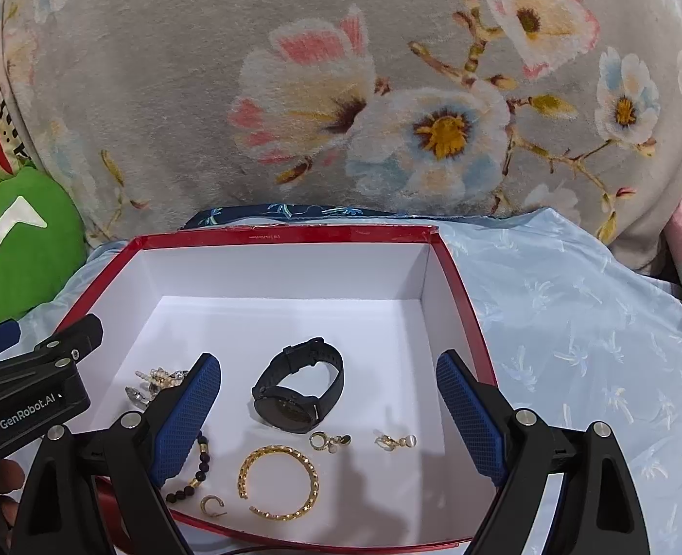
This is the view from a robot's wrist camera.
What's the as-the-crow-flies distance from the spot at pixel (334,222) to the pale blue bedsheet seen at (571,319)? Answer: approx 322 millimeters
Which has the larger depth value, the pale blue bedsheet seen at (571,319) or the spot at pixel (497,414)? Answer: The pale blue bedsheet seen at (571,319) is more distant.
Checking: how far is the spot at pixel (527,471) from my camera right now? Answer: The depth is 50 millimeters.
